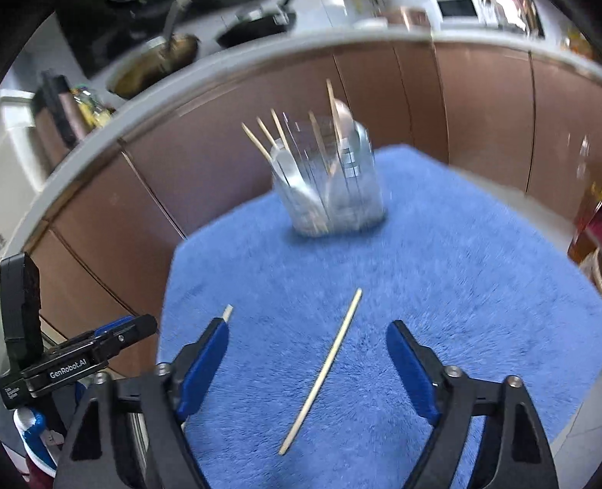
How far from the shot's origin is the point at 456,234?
10.33 inches

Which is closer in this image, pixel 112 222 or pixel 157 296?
pixel 112 222

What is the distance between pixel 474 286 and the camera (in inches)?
7.98

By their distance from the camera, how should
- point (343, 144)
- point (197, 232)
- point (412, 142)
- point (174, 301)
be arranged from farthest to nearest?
point (412, 142) > point (197, 232) > point (174, 301) > point (343, 144)

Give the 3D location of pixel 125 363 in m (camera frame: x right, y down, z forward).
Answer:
(-0.579, 0.376, 0.543)

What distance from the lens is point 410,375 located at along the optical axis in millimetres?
74

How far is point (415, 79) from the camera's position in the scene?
661 mm

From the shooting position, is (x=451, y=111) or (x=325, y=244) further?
(x=451, y=111)

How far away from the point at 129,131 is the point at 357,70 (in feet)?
2.02

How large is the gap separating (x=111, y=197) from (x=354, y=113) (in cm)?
66.8

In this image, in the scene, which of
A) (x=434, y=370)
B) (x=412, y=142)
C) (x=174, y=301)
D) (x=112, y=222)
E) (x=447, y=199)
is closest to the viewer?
(x=434, y=370)

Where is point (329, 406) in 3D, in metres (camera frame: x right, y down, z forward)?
(0.025, 0.145, 0.175)

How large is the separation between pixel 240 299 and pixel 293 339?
4.21 inches

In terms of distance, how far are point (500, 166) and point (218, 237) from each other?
114.3 centimetres

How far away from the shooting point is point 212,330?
3.74 inches

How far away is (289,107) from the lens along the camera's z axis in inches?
20.20

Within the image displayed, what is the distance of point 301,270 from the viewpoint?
313 millimetres

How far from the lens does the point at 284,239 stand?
37.5 centimetres

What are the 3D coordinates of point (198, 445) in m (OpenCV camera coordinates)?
(-0.115, 0.216, 0.170)

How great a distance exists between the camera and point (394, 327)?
0.318 ft

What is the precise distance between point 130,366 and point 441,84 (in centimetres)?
163.2

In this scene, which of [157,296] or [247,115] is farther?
[157,296]

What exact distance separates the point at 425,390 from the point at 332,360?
161mm
